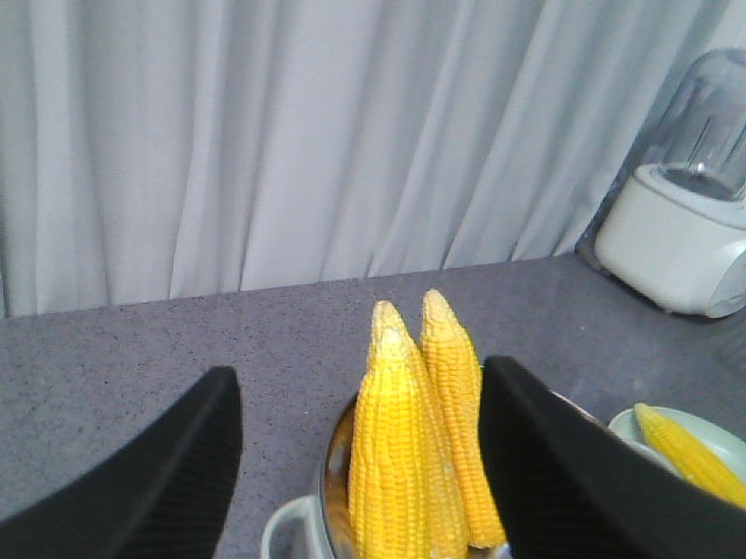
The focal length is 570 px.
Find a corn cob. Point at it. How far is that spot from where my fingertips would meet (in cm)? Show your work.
Where the fingertips would meet: pixel (361, 399), depth ≈ 12.0 cm
Corn cob: pixel (389, 518), depth ≈ 34.3 cm
Forward = object depth - fingertip depth = 34.3 - 12.0 = 22.3 cm
Right of the fingertips ≈ 1.7 cm
Down from the fingertips ≈ 12.5 cm
Distance = √(forward² + right² + down²) = √(22.3² + 1.7² + 12.5²) = 25.6 cm
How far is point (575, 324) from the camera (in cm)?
81.2
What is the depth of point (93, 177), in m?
0.55
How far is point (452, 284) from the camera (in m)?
0.84
